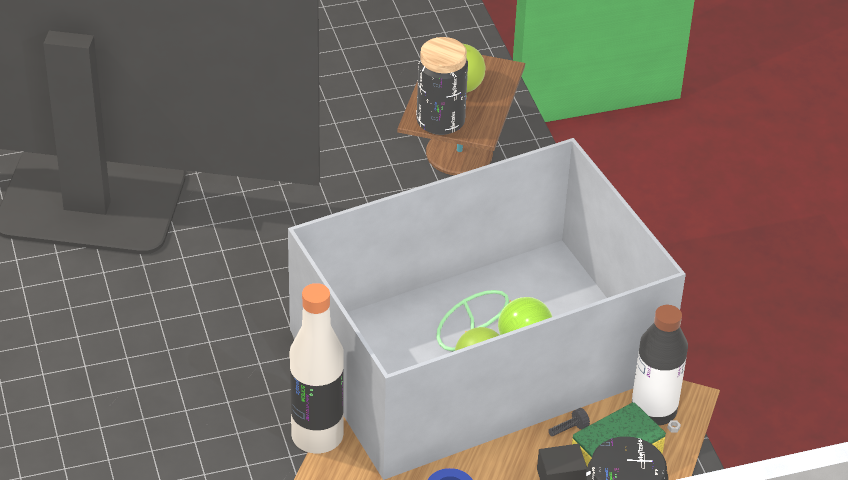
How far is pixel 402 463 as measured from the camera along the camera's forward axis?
95.11 inches

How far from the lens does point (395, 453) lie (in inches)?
94.39

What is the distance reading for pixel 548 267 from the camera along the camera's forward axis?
2.671 m

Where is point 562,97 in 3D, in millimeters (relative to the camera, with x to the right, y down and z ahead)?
(276, -284, 4256)

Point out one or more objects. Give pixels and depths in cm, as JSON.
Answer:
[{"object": "bottle", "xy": [661, 366], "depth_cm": 242.0}, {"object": "jar", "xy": [442, 86], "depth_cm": 263.6}]

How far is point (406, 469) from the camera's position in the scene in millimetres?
2427

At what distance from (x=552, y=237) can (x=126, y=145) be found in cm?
54.7

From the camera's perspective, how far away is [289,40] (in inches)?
98.73

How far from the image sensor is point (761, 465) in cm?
180.5

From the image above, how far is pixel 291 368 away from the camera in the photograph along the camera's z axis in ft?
7.785

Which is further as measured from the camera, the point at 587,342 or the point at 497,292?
the point at 497,292

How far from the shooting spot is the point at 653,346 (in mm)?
2413

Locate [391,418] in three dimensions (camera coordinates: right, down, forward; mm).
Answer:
(-36, 197, 2352)

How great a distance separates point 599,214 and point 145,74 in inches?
22.62

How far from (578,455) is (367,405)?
0.804 feet

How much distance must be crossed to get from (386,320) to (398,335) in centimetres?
2.9

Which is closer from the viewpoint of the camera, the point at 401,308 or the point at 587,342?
the point at 587,342

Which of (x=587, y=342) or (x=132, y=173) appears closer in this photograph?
(x=587, y=342)
